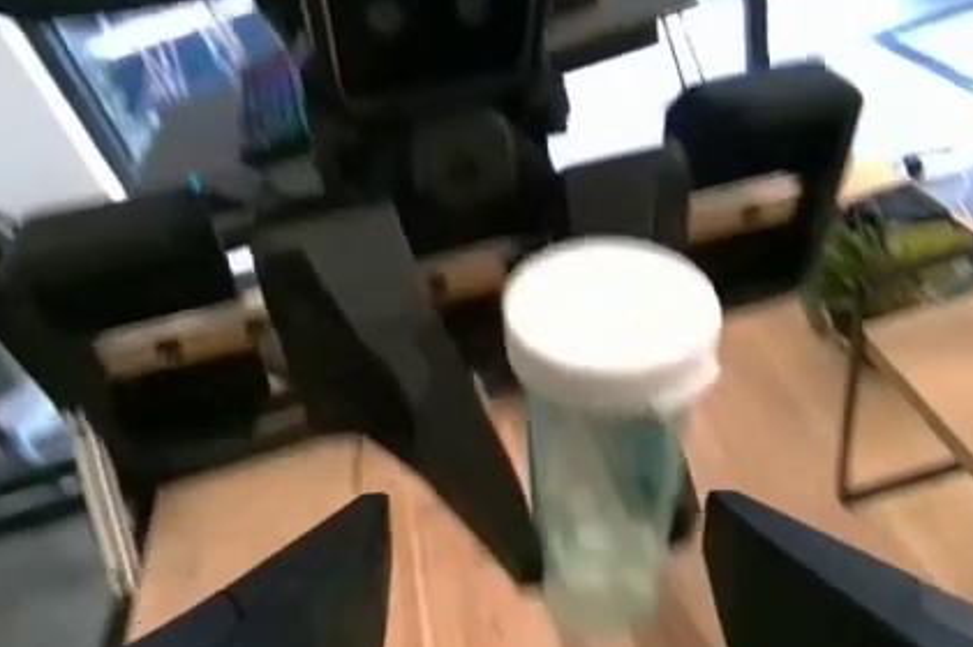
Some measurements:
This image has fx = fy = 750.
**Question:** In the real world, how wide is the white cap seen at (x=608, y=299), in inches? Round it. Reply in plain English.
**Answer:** A grasp on the white cap seen at (x=608, y=299) requires a jaw opening of about 1 inch.

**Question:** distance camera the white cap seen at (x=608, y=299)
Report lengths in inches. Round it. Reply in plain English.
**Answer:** The white cap seen at (x=608, y=299) is at a depth of 3 inches.

